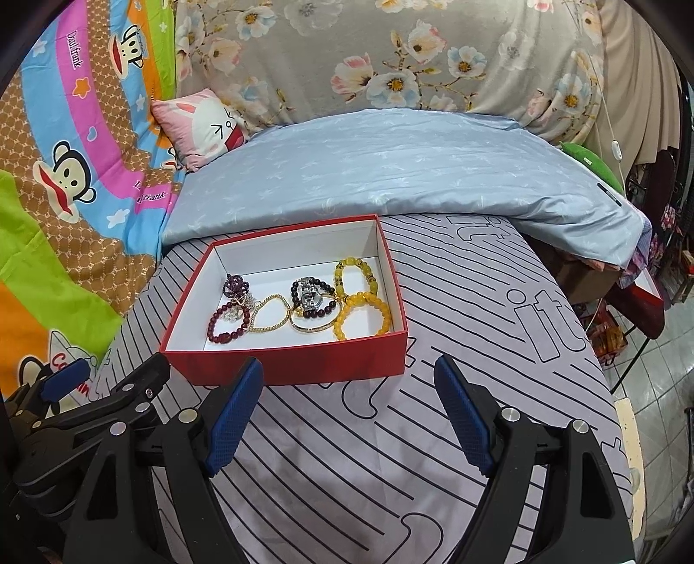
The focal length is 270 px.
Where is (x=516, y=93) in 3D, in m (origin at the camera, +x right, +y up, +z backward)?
(0.698, 0.824, -0.721)

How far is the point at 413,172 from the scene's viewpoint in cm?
49.4

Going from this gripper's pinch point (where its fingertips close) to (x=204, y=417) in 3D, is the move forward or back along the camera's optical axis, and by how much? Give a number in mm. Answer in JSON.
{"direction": "back", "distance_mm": 56}

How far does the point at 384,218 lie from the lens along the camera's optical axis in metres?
0.43

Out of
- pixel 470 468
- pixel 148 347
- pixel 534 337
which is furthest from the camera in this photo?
pixel 148 347

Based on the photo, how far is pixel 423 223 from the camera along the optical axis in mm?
409

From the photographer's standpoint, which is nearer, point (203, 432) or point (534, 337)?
point (203, 432)

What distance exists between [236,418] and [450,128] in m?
1.02

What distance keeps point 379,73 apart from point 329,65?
0.663 feet

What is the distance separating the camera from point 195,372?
22.6 cm

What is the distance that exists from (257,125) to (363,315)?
3.698 feet

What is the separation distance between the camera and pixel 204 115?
74.0 centimetres

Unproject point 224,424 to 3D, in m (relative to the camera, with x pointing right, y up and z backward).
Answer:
(-0.040, -0.043, -0.073)

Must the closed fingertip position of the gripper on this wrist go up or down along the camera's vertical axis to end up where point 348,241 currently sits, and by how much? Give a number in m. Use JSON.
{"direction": "up", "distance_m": 0.102}

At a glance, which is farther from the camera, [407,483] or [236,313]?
[236,313]

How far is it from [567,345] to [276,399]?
0.31m

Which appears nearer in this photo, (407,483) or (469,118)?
(407,483)

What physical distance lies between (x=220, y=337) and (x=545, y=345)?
0.36 metres

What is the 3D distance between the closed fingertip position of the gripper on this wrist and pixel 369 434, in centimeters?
11.3

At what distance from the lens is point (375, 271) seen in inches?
13.55

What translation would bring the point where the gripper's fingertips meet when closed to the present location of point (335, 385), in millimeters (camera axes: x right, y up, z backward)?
(-13, -51, -110)

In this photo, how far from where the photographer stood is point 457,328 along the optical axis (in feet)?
0.87

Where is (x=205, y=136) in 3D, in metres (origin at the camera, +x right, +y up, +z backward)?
(-0.527, 0.572, -0.765)

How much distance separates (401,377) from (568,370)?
0.18m

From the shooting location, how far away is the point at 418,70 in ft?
2.56

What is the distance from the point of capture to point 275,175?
0.57 metres

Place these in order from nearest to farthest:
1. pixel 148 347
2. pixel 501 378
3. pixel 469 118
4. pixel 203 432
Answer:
pixel 203 432 → pixel 501 378 → pixel 148 347 → pixel 469 118
